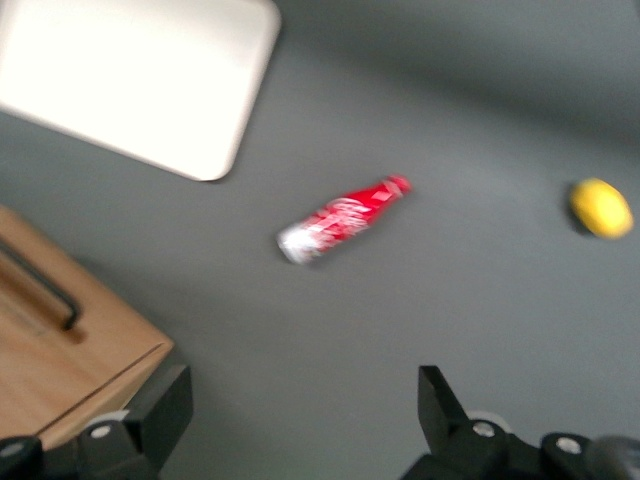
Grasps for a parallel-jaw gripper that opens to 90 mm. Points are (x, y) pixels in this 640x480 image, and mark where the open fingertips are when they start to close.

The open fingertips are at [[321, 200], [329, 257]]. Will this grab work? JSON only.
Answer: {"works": true}

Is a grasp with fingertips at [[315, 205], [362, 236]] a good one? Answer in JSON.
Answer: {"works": true}

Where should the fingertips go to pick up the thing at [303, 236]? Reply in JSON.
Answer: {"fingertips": [[331, 195], [359, 237]]}

